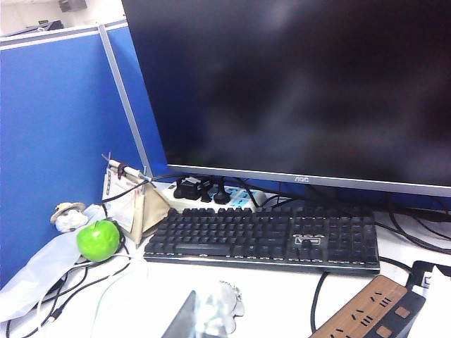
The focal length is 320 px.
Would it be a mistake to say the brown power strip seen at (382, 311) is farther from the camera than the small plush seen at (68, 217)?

yes

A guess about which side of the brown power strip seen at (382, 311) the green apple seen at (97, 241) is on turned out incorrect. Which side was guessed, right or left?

right

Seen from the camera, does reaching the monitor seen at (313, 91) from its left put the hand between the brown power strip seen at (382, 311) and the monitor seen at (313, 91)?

no

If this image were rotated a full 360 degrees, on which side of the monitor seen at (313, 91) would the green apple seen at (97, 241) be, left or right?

left

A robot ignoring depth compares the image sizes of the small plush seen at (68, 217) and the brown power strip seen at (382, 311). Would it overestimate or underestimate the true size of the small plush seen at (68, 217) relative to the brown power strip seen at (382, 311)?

underestimate

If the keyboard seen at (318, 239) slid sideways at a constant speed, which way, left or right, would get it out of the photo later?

left

